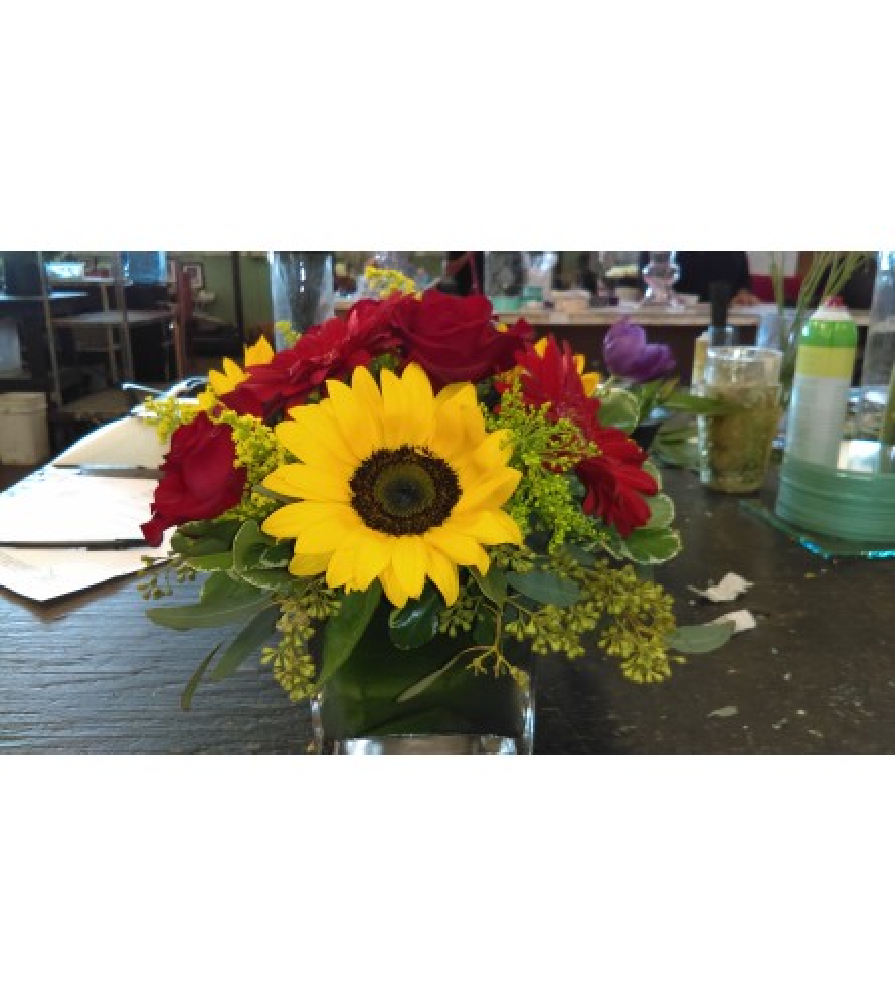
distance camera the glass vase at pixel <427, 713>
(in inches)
~26.5 in.
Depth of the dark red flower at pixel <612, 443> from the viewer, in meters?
~0.655 m.
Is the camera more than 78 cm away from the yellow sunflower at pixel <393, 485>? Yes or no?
No.
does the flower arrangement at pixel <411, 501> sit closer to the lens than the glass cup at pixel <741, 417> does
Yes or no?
Yes.
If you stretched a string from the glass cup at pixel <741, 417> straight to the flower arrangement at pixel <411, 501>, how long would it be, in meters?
~0.734 m.
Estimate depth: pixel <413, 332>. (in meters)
~0.630 m.
